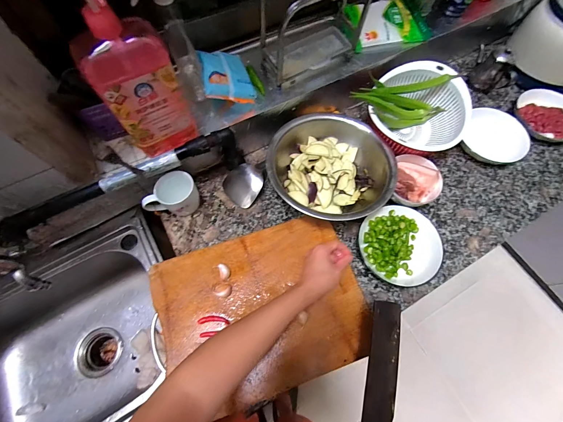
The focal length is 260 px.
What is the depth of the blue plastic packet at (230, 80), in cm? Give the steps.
Opposite edges: (203, 90), (256, 90)
Physical span: about 11.0 cm
Span in the image = 256 - 203 = 53 px
Depth = focal length * physical span / span in the image = 260 * 11.0 / 53 = 54.0 cm
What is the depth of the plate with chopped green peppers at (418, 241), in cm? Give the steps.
Opposite edges: (358, 246), (442, 246)
Physical span: about 18.1 cm
Span in the image = 442 - 358 = 84 px
Depth = focal length * physical span / span in the image = 260 * 18.1 / 84 = 56.0 cm
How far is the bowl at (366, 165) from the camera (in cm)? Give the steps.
Opposite edges: (265, 166), (396, 166)
Physical span: about 30.2 cm
Span in the image = 396 - 265 = 131 px
Depth = focal length * physical span / span in the image = 260 * 30.2 / 131 = 59.9 cm
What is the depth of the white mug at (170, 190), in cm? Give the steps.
Opposite edges: (141, 201), (200, 201)
Physical span: about 12.8 cm
Span in the image = 200 - 141 = 59 px
Depth = focal length * physical span / span in the image = 260 * 12.8 / 59 = 56.4 cm
